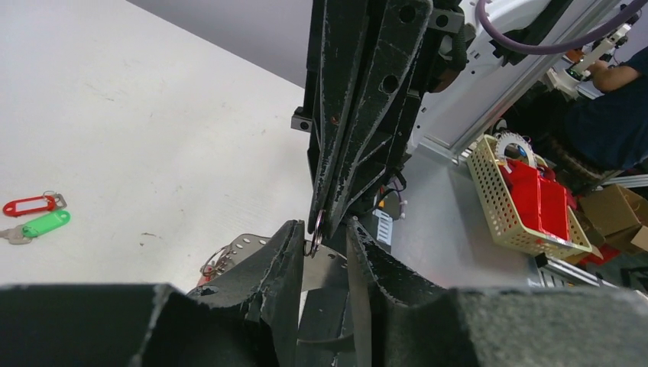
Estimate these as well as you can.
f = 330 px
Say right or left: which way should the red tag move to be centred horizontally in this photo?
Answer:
right
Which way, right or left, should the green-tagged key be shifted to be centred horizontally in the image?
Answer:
right
